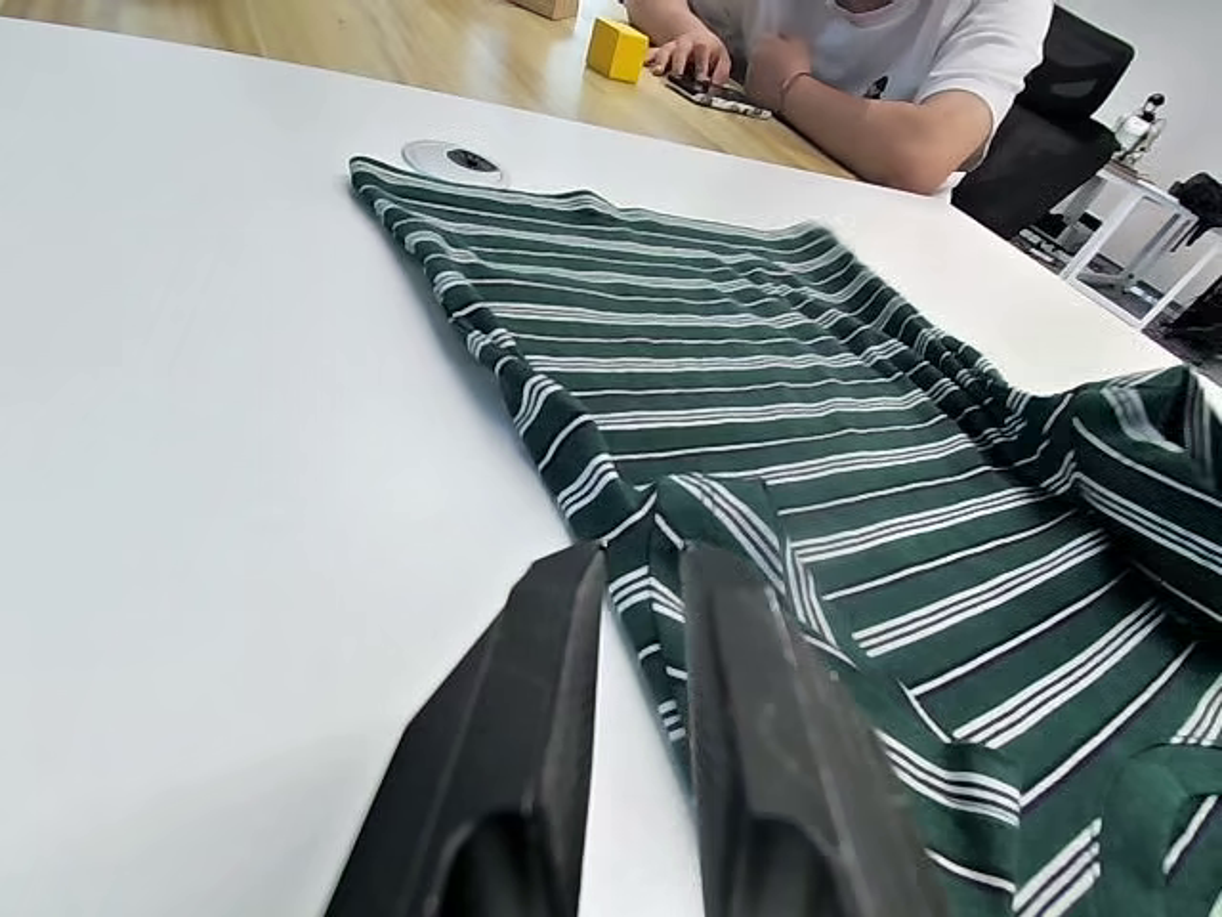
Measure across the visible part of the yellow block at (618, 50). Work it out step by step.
Real size ≈ 6.8 cm
Edges: (588, 44), (646, 57)
Apparent size = sqrt((646 - 588)^2 + (57 - 44)^2) = 59 px
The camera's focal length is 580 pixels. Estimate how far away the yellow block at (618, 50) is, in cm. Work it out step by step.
Distance = focal length * real size / apparent size = 580 * 6.8 / 59 = 66.8 cm
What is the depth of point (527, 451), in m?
0.204
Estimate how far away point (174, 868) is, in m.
0.106
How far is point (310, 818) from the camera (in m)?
0.118
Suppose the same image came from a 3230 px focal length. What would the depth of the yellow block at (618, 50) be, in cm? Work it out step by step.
Distance = focal length * real size / apparent size = 3230 * 6.8 / 59 = 372.3 cm
